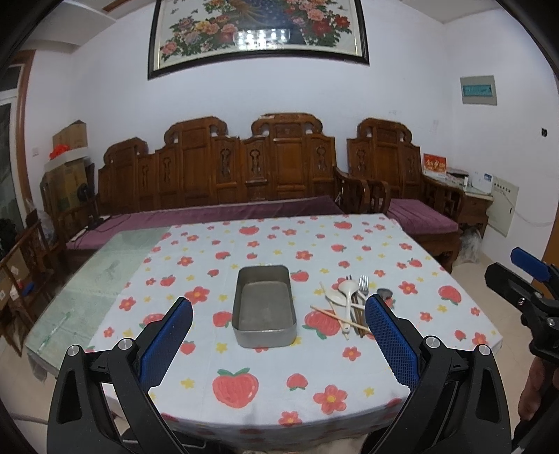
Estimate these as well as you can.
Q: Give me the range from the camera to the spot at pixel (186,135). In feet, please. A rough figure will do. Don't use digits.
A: Five feet
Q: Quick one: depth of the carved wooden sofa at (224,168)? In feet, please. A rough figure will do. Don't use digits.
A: Five feet
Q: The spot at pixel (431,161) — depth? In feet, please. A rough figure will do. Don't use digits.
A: Five feet
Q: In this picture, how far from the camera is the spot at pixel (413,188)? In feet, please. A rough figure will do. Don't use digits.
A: Five feet
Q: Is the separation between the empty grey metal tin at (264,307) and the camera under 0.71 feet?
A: No
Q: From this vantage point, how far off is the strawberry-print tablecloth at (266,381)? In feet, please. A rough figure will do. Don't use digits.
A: One foot
